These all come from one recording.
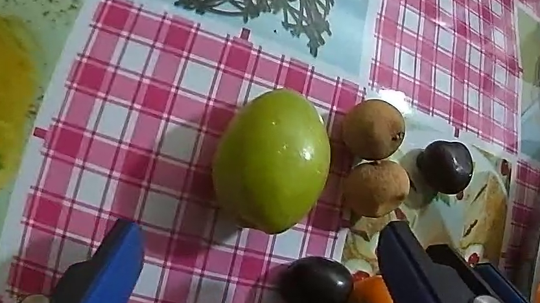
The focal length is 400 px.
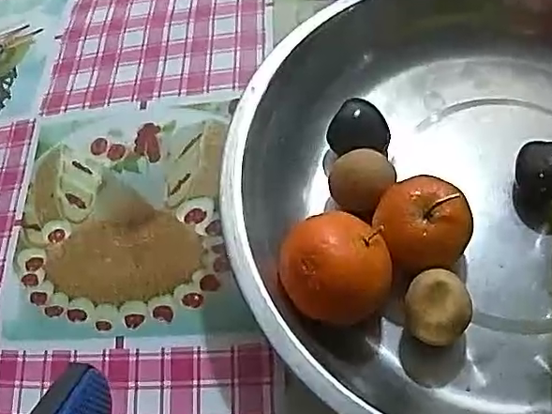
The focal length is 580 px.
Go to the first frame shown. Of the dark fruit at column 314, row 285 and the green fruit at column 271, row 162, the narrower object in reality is the dark fruit.
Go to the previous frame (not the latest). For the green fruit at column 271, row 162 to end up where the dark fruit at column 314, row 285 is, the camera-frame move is 1.7cm to the right, 4.7cm down and 1.5cm forward.
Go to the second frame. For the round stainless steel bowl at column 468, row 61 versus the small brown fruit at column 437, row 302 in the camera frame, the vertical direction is up.
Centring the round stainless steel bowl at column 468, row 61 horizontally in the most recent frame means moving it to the left.
